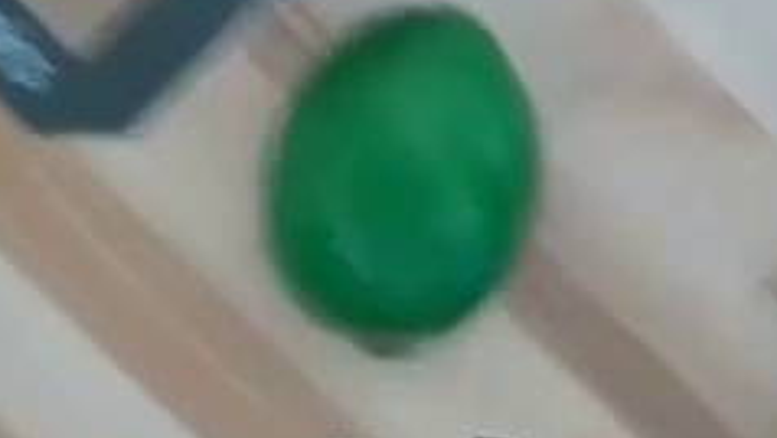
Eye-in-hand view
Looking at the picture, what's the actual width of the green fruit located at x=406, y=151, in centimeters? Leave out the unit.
6.6
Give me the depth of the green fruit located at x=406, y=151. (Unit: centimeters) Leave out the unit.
25.3
